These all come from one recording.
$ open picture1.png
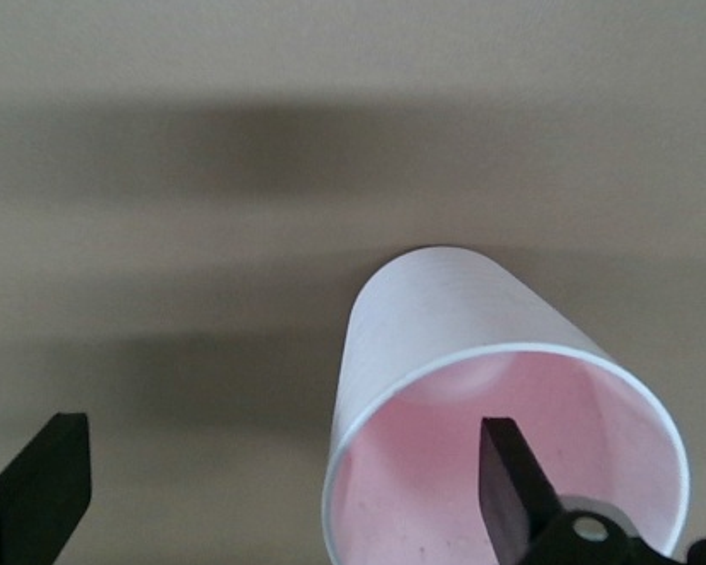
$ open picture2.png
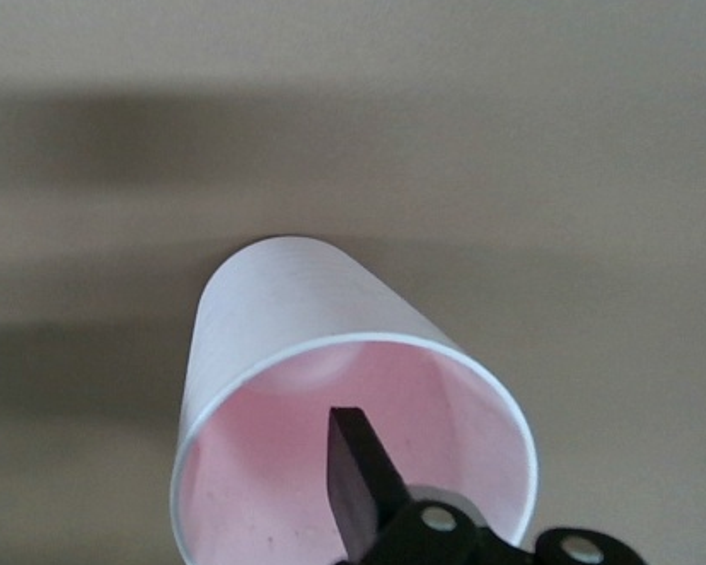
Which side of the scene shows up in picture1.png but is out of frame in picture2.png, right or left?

left

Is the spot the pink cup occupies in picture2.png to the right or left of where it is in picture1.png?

left

